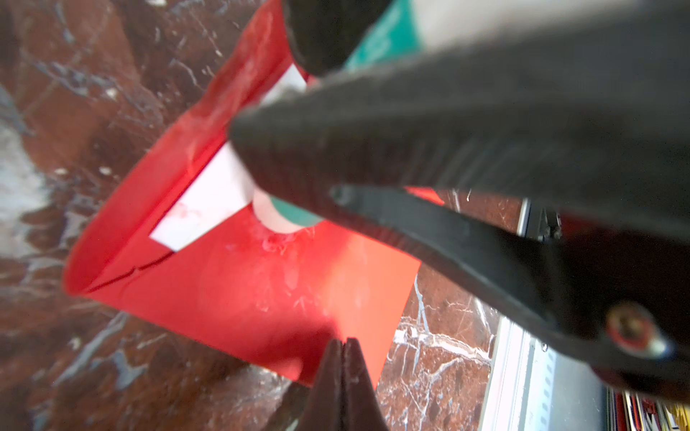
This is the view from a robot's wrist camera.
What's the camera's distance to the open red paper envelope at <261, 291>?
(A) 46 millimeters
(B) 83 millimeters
(B)
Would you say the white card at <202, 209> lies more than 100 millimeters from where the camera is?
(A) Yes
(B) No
(B)
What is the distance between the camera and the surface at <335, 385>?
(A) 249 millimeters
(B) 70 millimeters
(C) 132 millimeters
(B)
